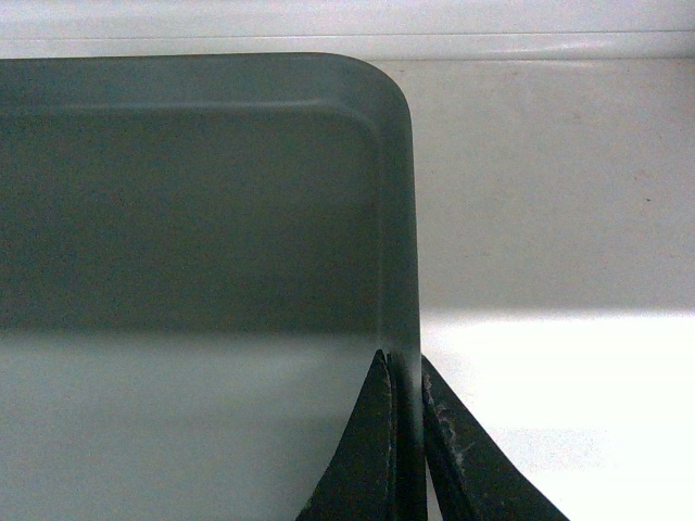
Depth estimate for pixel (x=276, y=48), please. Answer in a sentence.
It's about 313 millimetres away.
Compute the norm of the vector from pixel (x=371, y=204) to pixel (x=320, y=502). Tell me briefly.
98 millimetres
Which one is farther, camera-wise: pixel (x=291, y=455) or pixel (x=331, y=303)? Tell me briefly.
Probably pixel (x=331, y=303).
